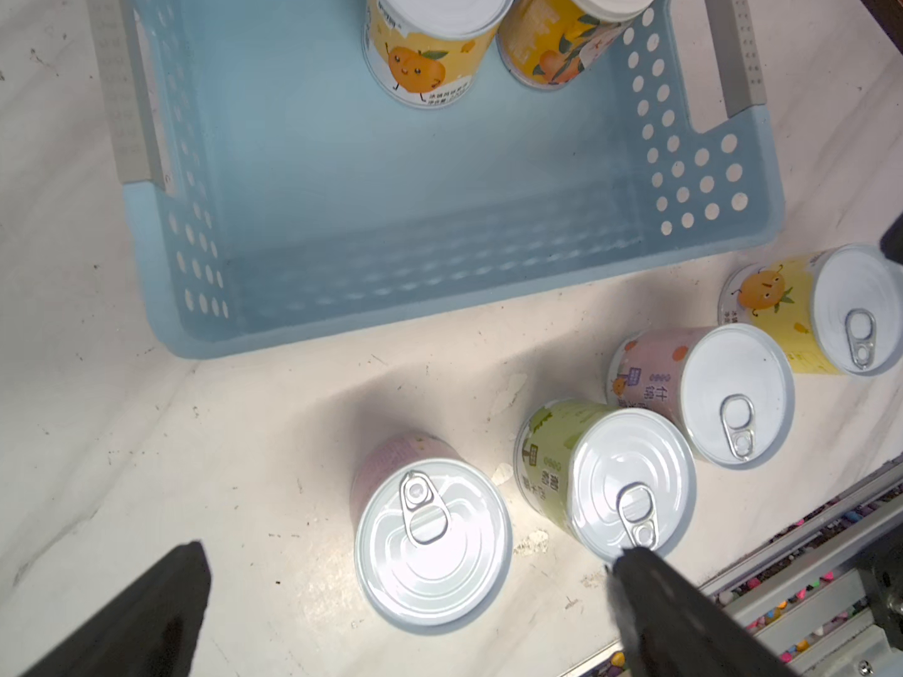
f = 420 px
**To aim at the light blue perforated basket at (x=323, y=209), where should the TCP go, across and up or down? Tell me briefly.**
5.4 cm left and 3.5 cm up, then it's aligned.

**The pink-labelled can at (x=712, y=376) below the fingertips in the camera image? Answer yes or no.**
No.

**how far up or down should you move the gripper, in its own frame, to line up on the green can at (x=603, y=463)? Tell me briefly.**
Move 6.5 cm down.

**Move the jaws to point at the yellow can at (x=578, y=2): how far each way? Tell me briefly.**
Approximately 8.3 cm right and 13.0 cm up.

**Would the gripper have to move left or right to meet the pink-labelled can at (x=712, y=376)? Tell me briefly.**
Going by the photo, right.

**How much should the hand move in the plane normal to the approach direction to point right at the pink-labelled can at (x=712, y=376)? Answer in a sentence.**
It's 16.2 cm right and 3.6 cm down in the gripper's frame.

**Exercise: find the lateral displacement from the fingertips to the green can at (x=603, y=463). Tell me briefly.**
9.5 cm right, approximately.

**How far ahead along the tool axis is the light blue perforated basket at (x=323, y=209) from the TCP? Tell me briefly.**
Looks like 19.1 cm.

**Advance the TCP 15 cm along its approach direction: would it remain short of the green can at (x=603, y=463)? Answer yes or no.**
No

